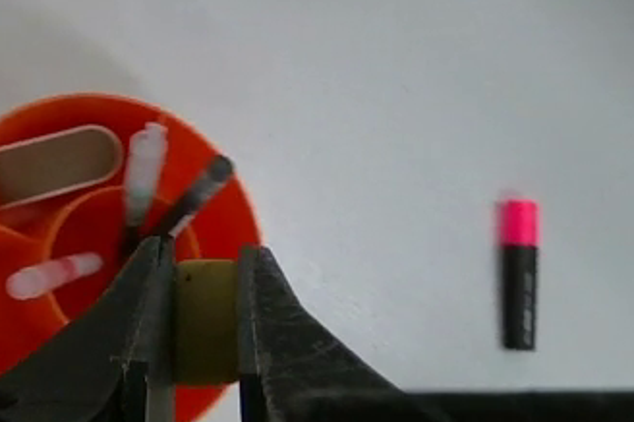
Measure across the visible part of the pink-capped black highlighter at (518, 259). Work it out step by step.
Real span ≈ 10.4 cm
Opposite edges: (518, 198), (518, 349)
Span in pixels = 349 - 198 = 151 px
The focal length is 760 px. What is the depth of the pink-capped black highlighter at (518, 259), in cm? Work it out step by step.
Depth = focal length · real span / span in pixels = 760 · 10.4 / 151 = 52.3 cm
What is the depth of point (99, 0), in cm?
42.5
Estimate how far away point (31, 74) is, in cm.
40.1
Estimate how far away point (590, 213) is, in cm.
58.1
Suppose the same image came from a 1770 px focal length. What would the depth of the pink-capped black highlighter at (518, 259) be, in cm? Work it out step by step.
Depth = focal length · real span / span in pixels = 1770 · 10.4 / 151 = 121.9 cm
